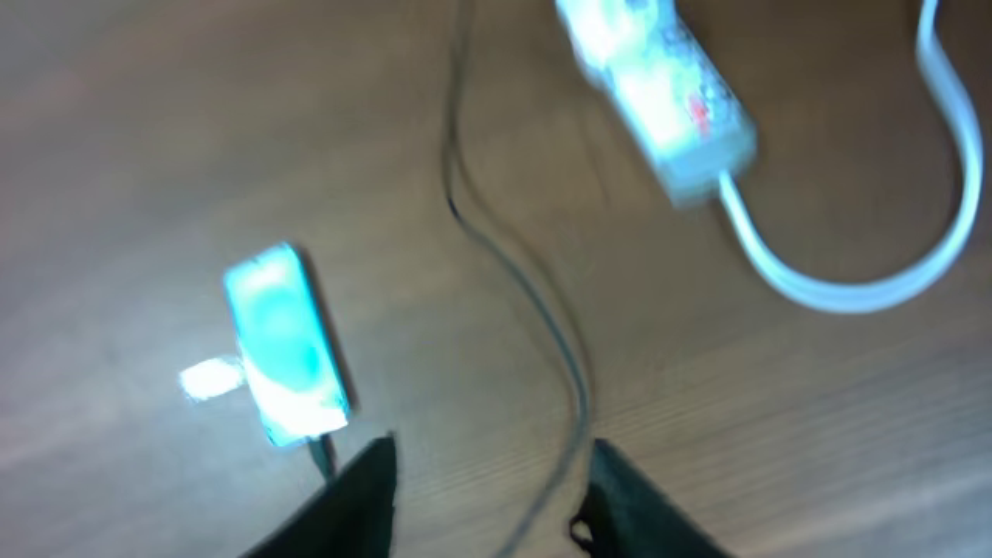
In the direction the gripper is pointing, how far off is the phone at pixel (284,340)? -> 26.6cm.
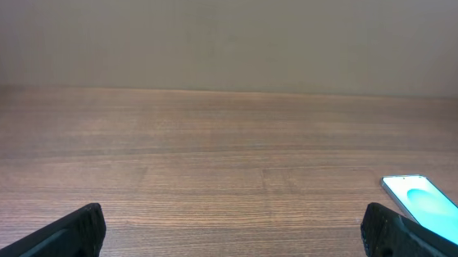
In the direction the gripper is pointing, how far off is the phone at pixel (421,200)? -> 19.1cm.
